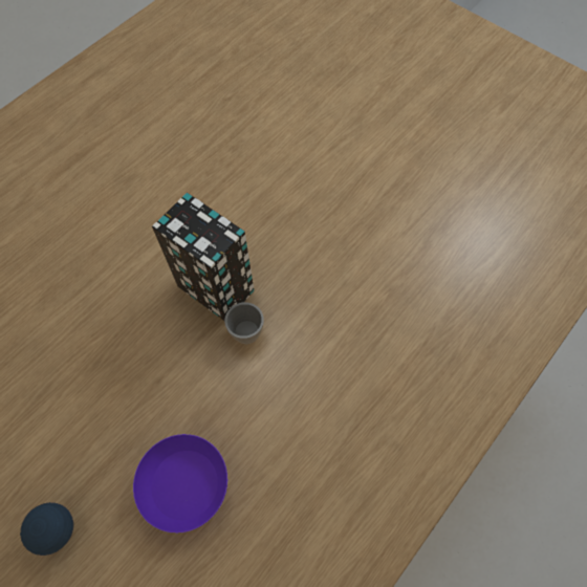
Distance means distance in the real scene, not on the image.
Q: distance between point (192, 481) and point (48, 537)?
0.197 meters
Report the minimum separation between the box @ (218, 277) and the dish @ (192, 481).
0.194 meters
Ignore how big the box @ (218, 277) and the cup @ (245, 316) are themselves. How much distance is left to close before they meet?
0.008 meters
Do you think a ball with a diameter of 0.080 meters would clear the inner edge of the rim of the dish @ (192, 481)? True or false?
true
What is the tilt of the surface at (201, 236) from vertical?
90°
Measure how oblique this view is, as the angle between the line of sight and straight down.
26°
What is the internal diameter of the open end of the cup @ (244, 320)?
0.054 meters
